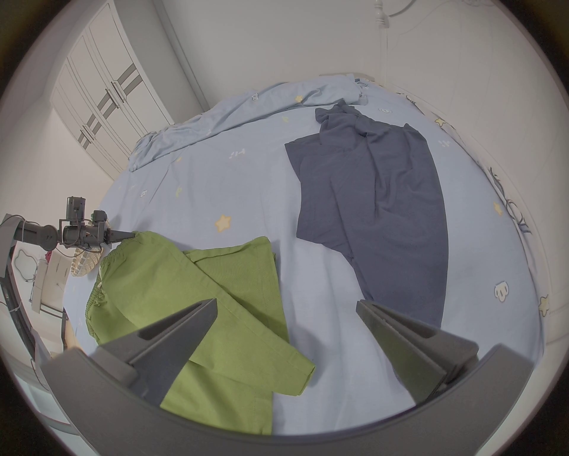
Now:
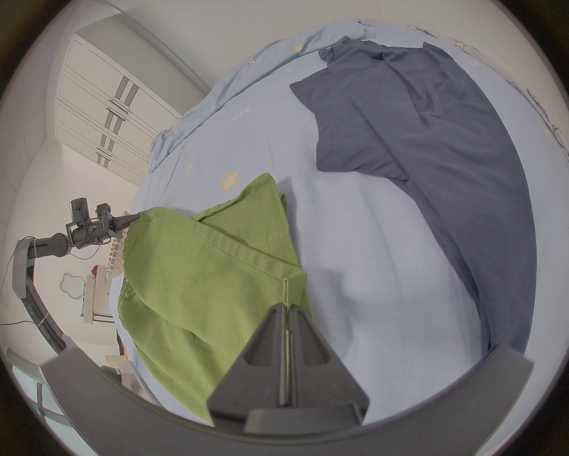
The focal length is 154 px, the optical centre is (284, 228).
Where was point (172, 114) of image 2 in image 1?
[165, 117]
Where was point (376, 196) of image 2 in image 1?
[332, 264]
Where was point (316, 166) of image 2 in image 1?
[296, 235]
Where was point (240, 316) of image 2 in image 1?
[235, 336]
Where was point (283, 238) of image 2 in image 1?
[269, 285]
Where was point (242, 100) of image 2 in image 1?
[239, 137]
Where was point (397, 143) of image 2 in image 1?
[352, 231]
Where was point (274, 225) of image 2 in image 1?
[263, 274]
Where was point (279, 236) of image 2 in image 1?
[266, 283]
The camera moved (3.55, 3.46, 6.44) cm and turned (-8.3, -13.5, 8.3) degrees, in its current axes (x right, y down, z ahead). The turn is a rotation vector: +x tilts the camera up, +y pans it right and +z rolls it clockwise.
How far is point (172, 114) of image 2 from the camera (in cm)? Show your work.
Match in image 1: (165, 117)
Lens distortion: too large to triangulate
Depth ≈ 89.2 cm
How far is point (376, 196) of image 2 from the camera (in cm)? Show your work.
Match in image 1: (332, 264)
Lens distortion: too large to triangulate
Depth ≈ 11.4 cm
